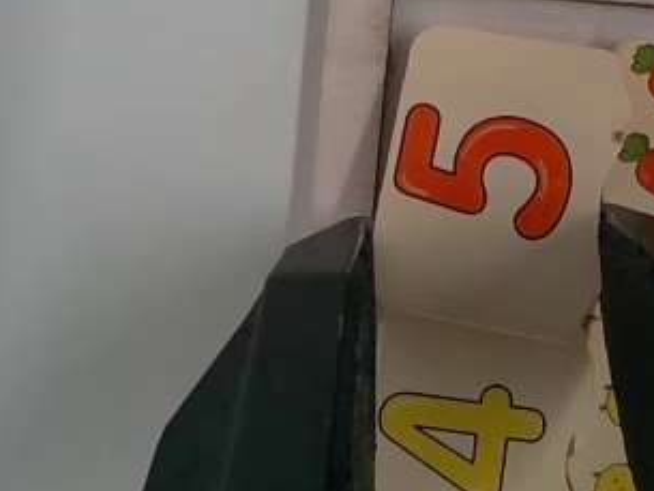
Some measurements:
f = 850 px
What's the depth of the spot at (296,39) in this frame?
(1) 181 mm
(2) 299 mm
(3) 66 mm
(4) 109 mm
4
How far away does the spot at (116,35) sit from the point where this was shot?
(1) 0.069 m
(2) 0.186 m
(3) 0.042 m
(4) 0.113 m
4
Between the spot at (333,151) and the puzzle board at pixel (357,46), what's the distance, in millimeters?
14 mm.
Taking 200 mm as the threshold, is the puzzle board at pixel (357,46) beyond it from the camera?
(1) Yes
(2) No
2
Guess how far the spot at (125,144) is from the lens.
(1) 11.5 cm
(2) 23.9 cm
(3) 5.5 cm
1
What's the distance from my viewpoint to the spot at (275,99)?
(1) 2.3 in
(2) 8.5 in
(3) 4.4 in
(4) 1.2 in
3
